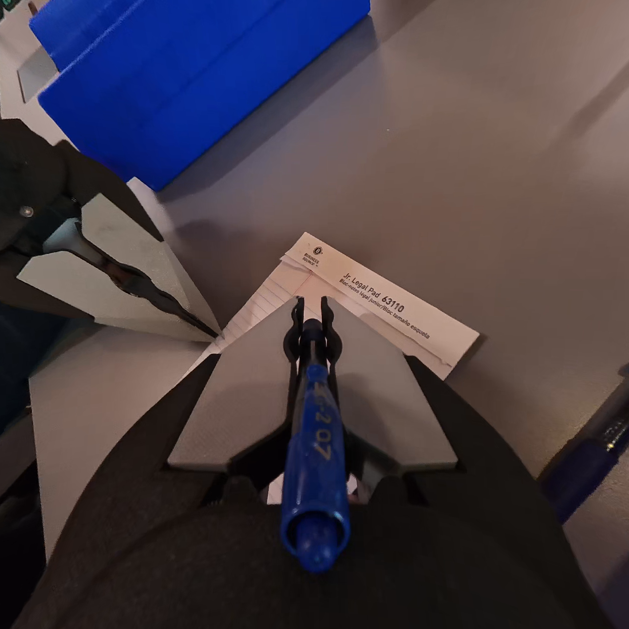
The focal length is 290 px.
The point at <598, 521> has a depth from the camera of 107 millimetres.
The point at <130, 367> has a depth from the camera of 224 millimetres.
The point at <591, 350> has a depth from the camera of 129 millimetres.
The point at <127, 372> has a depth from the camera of 223 millimetres.
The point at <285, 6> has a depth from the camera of 246 millimetres.
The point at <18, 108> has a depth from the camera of 600 millimetres.
